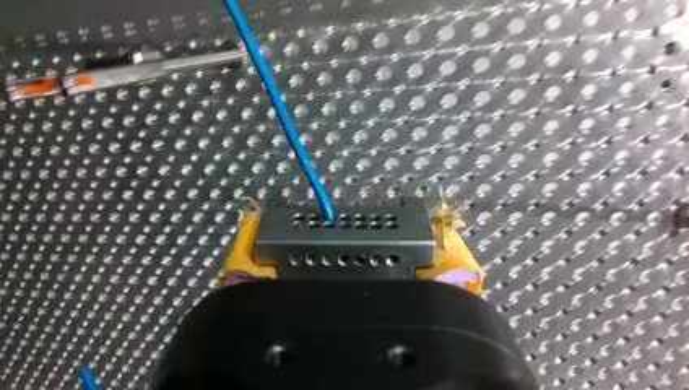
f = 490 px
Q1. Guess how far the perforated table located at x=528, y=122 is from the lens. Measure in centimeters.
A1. 30.8 centimeters

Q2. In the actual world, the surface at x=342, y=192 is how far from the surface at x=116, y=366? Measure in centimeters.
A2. 30.0 centimeters

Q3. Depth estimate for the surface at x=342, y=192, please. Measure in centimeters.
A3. 35.5 centimeters

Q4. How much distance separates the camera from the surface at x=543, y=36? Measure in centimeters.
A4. 28.6 centimeters

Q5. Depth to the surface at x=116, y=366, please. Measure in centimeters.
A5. 47.6 centimeters

